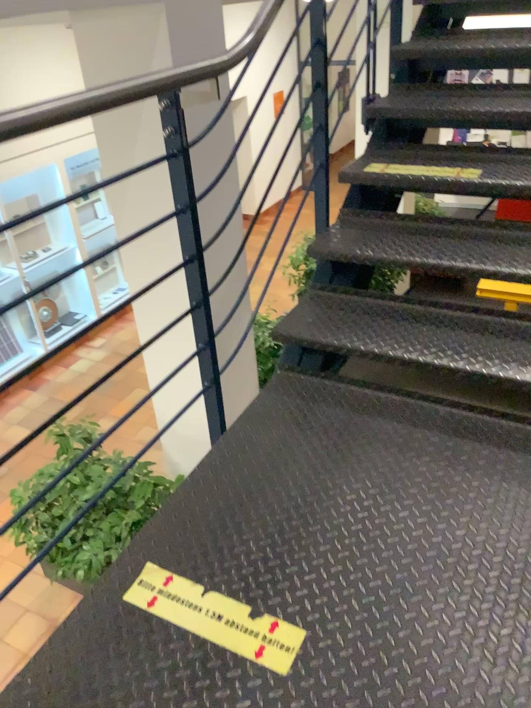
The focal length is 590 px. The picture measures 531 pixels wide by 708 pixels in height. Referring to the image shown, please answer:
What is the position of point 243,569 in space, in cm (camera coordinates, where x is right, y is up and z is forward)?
(-5, -51, 134)

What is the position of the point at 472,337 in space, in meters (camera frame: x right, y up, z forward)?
(0.63, 0.03, 1.78)

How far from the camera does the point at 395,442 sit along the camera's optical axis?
1675mm

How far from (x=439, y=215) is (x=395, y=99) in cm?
59

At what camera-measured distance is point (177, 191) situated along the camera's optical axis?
61.7 inches

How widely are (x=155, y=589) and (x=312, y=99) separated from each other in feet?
5.43

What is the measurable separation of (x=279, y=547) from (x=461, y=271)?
1051 mm

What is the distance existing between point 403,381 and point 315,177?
857 mm

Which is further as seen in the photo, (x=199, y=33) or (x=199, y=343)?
(x=199, y=33)

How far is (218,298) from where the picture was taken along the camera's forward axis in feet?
10.7

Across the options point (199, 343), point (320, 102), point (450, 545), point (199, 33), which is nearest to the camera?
point (450, 545)

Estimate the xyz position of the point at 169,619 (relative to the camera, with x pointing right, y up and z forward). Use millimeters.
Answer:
(-203, -579, 1250)

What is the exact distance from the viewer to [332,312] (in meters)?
2.01

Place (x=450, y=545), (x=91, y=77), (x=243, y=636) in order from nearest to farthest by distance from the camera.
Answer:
(x=243, y=636)
(x=450, y=545)
(x=91, y=77)

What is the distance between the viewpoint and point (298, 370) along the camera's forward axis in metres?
1.96

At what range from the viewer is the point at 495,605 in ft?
4.00

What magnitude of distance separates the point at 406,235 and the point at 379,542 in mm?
1148

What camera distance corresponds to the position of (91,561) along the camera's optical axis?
327cm

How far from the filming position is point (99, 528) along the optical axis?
129 inches

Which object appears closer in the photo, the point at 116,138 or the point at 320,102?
the point at 320,102

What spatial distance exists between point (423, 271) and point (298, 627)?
1197 millimetres

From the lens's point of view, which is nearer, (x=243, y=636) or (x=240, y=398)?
(x=243, y=636)

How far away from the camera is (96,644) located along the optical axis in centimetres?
121
